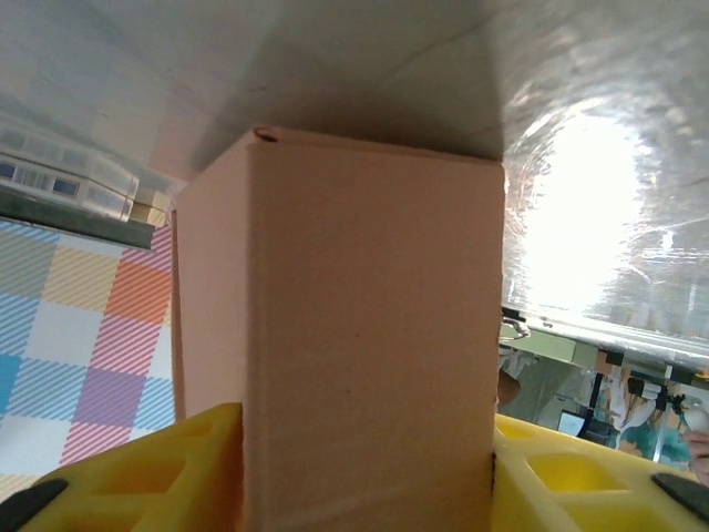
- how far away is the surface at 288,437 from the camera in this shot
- That's 6.3cm.
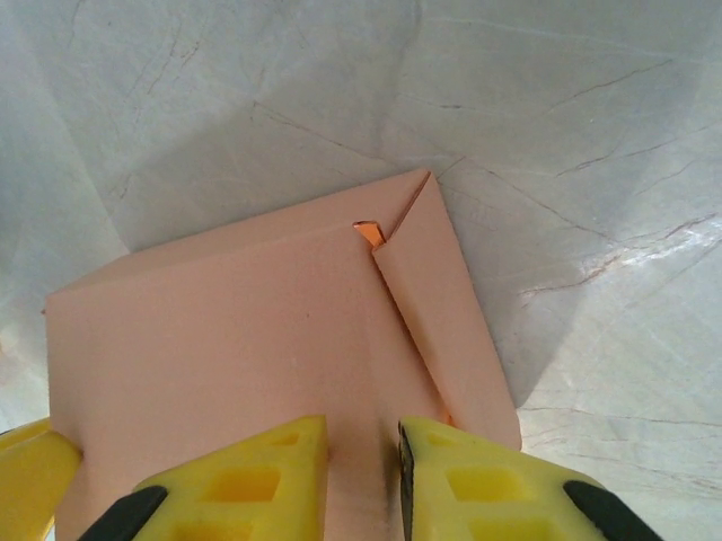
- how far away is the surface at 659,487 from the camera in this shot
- That's 15.7cm.
